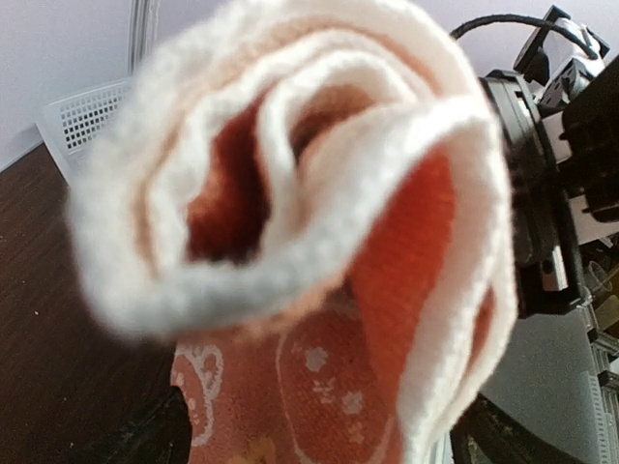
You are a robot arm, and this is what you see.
**Kindly provide the distance between the spot at pixel x=176, y=30 and the spot at pixel x=511, y=45. I need it in centimeters.**
~73.8 cm

**Tell me the distance from the camera to the spot at pixel x=540, y=267. I need it in centimeters.**
~10.5 cm

**From the camera, how far is the spot at pixel x=511, y=45 in centimeters?**
~51.5 cm

**How do the spot at pixel x=579, y=332 and the spot at pixel x=536, y=225 compare, which is closer to the camera?**
The spot at pixel x=536, y=225

**Estimate, in the real 3D scene, the distance from the spot at pixel x=572, y=432 to the spot at pixel x=536, y=225. I need it in centimeters.**
~54.5 cm

